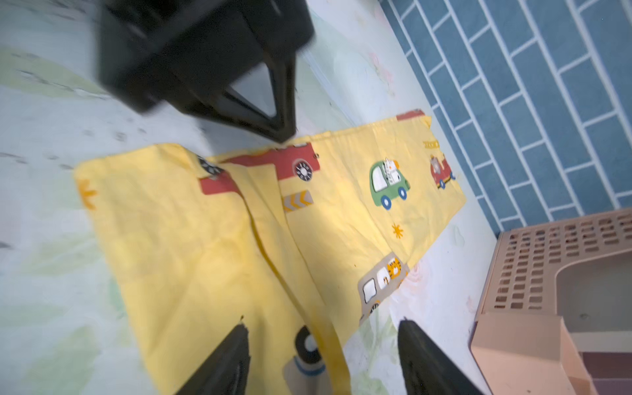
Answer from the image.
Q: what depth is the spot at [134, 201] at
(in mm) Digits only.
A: 136
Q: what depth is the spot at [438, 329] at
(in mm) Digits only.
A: 285
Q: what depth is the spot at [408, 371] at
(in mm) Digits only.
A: 86
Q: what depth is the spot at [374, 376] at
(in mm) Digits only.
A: 209
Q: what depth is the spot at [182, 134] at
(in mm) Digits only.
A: 166
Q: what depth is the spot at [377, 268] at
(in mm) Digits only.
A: 237
